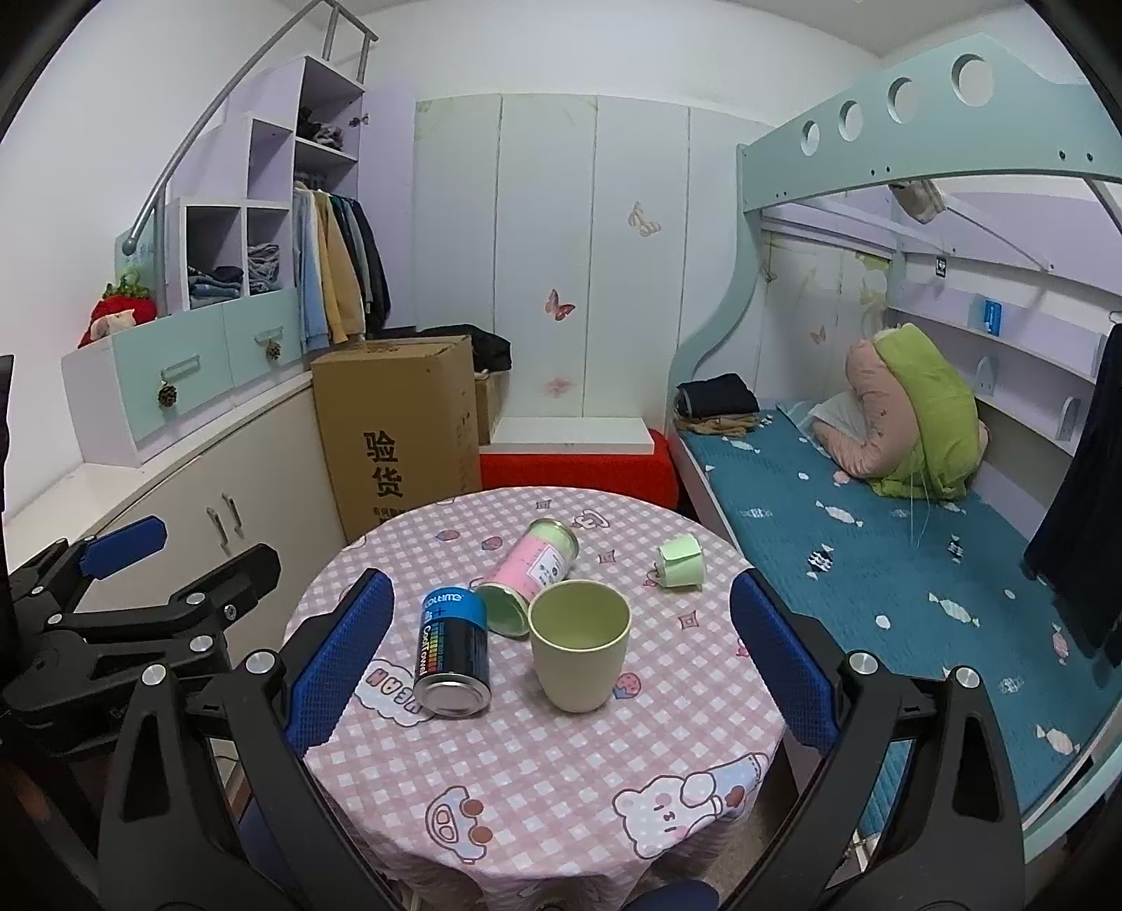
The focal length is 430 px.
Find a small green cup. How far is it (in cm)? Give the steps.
Pixel: (679, 561)
Endpoints: (678, 535), (681, 589)
Span in the image = sqrt((681 - 678)^2 + (589 - 535)^2) = 54 px
Actual span: about 6.3 cm
Depth = focal length * actual span / span in the image = 430 * 6.3 / 54 = 50.2 cm
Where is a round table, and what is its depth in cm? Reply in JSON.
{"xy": [562, 785], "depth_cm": 26.5}
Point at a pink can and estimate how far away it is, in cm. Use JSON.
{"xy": [537, 575], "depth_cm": 42.7}
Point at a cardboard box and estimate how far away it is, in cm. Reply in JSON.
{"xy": [400, 427], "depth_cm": 120.9}
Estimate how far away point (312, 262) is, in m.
1.146
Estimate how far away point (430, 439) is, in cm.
122.7
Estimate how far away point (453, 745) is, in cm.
29.6
